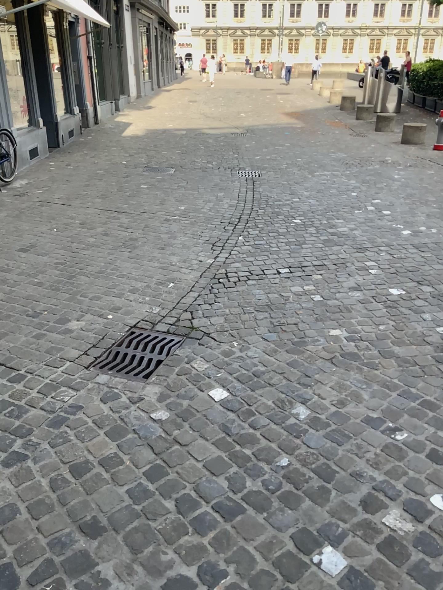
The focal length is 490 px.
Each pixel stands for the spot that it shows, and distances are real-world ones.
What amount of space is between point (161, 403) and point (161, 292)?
1.35 m

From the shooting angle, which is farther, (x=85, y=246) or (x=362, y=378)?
(x=85, y=246)

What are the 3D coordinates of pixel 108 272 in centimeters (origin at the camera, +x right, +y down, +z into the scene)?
(-92, -14, 402)

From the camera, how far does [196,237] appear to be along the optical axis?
189 inches

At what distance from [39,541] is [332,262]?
3.13m

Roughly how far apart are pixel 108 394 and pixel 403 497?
1470mm

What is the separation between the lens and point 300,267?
4090 millimetres

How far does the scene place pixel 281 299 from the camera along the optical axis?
3.54 m

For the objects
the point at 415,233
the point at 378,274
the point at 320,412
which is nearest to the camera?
the point at 320,412

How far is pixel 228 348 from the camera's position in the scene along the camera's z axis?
9.69ft

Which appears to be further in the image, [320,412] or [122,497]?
[320,412]

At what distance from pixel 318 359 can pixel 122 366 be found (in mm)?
1119

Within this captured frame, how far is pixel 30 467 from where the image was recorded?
6.64 feet

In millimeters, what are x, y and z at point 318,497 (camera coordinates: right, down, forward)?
(372, 797, 1859)

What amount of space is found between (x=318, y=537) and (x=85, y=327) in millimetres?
2018

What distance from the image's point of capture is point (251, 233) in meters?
4.89

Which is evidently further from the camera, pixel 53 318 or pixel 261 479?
pixel 53 318

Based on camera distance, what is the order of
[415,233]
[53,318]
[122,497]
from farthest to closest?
[415,233]
[53,318]
[122,497]

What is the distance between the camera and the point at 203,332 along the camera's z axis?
10.3 feet

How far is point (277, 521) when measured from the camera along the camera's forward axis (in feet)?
5.80

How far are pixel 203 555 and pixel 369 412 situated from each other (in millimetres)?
1067

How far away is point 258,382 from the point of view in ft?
8.55

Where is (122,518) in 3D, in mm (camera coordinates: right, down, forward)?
(-358, 839, 1781)
